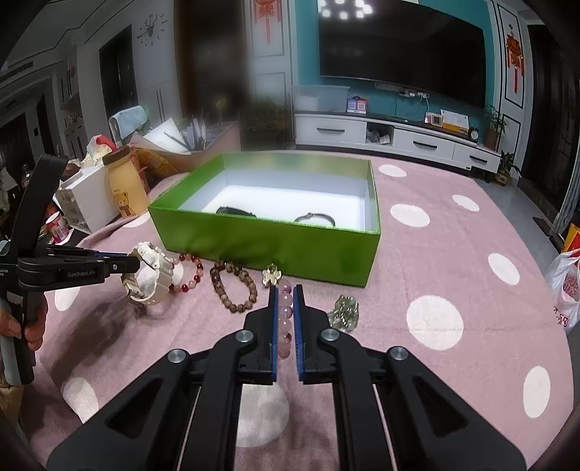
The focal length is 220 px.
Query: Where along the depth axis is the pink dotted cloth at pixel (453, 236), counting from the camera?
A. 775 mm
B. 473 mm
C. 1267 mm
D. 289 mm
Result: D.
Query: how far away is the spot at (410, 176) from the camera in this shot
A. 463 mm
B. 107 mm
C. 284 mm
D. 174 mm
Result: A.
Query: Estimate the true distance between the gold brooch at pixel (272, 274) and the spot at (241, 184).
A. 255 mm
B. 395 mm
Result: A.
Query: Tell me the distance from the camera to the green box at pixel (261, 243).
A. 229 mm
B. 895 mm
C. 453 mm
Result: A.
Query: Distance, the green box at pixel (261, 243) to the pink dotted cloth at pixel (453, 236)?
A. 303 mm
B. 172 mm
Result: A.
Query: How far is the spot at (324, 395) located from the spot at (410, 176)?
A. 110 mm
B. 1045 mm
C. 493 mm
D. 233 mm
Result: C.
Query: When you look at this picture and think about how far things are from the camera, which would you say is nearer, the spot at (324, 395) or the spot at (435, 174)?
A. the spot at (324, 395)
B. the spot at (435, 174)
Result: A.
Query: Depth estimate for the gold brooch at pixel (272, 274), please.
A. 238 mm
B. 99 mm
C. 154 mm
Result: A.
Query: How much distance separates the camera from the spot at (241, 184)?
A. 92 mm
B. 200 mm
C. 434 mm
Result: C.
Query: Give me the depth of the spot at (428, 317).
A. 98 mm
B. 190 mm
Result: B.
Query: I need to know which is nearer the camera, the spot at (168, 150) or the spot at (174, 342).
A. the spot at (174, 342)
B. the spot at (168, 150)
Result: A.
